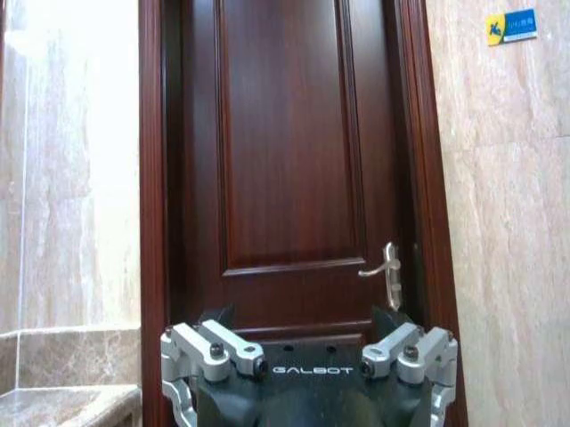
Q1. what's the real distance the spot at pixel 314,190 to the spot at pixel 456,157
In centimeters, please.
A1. 38.8 cm

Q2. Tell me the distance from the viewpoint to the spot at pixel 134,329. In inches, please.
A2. 32.3 in

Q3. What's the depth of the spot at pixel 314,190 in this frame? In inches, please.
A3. 35.4 in

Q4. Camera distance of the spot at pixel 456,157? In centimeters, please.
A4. 75.3 cm

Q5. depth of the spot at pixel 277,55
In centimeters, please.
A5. 96.3 cm

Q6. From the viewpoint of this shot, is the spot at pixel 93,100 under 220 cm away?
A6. Yes

